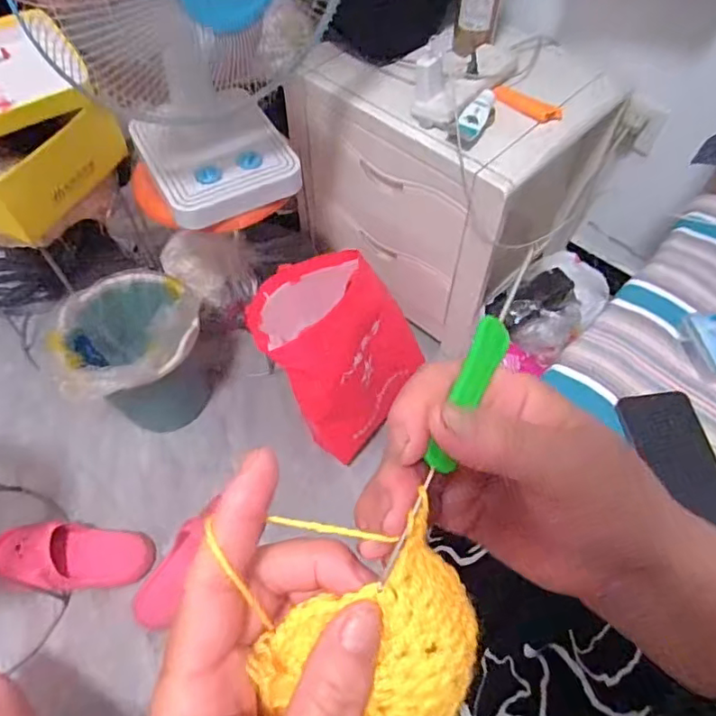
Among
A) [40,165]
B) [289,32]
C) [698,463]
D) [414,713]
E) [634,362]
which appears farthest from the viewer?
[289,32]

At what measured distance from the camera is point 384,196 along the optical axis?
3.640ft

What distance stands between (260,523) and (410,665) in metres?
0.066

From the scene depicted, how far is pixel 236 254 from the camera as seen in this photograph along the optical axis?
1.249 meters

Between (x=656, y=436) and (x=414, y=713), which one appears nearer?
(x=414, y=713)

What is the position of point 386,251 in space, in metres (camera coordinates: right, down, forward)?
(0.060, -0.228, 1.205)

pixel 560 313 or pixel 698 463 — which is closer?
pixel 698 463

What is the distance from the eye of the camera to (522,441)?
0.613ft

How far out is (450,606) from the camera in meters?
0.184

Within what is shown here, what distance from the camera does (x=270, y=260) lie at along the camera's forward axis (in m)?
1.296

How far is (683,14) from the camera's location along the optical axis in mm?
1030

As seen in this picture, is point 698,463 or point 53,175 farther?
point 53,175

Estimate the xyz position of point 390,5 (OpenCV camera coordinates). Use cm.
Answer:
(5.8, -63.9, 102.6)

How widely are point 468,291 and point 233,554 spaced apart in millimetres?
961

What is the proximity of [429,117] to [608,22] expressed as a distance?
499mm

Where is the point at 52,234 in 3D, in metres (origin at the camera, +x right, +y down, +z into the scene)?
(-0.513, -0.207, 0.952)

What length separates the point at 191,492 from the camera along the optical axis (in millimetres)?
1126

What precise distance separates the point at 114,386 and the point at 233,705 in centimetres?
85.4

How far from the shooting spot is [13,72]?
3.153 feet

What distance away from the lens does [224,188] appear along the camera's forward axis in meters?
0.917

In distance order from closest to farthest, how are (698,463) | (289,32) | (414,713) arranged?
(414,713) < (698,463) < (289,32)

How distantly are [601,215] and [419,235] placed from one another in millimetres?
488

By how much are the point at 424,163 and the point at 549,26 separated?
557mm
